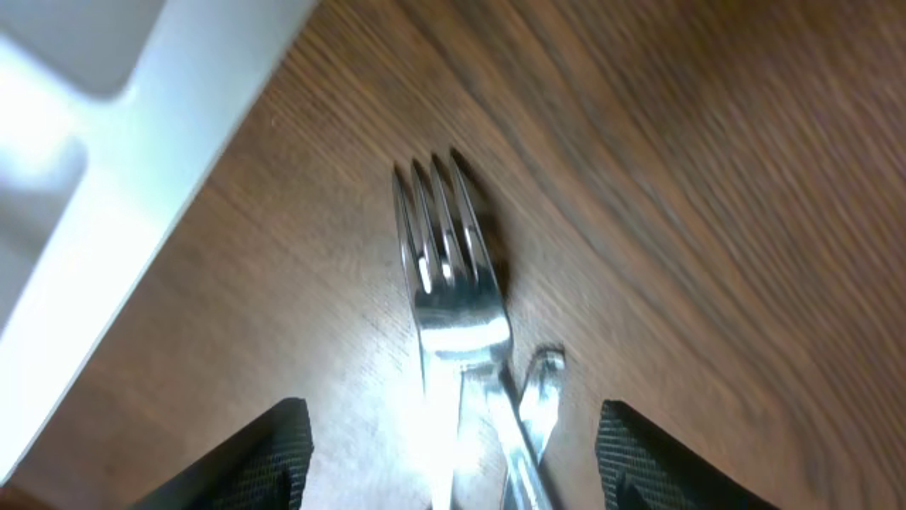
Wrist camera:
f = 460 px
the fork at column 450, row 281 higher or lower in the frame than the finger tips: Higher.
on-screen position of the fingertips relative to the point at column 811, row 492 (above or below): Above.
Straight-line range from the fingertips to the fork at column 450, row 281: 5 centimetres.
